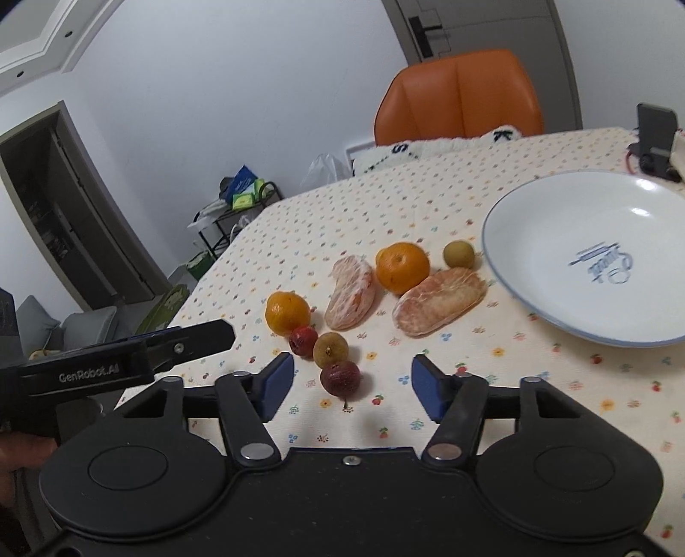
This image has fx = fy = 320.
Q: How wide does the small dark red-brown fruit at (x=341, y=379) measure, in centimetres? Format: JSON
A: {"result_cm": 2.6}
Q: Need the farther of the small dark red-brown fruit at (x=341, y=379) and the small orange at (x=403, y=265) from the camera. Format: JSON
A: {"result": "small orange"}
